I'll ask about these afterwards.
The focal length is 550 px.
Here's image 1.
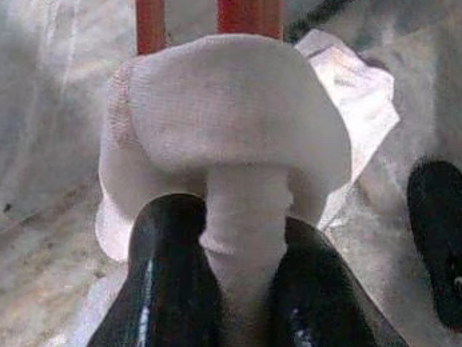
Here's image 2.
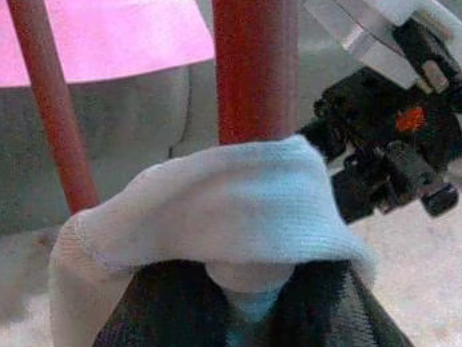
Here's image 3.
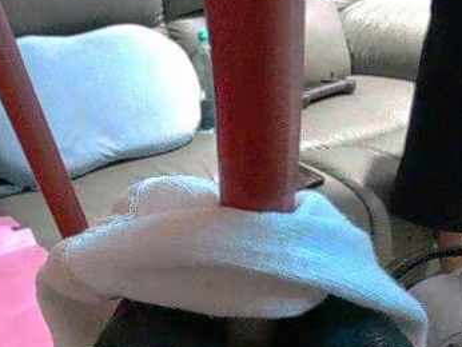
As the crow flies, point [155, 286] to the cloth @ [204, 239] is 9 mm.
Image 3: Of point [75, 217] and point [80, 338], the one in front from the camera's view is point [80, 338].
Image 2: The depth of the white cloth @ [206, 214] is 69 mm.
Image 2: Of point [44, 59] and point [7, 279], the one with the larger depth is point [7, 279].
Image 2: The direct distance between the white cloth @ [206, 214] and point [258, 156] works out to 10 mm.
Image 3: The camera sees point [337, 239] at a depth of 67 mm.
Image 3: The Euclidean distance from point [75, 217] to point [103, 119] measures 907 mm.
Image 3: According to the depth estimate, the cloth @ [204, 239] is 62 mm from the camera.
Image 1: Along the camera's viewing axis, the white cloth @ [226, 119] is 72 mm out.
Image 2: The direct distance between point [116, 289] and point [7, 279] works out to 864 mm.
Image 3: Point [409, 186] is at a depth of 918 mm.
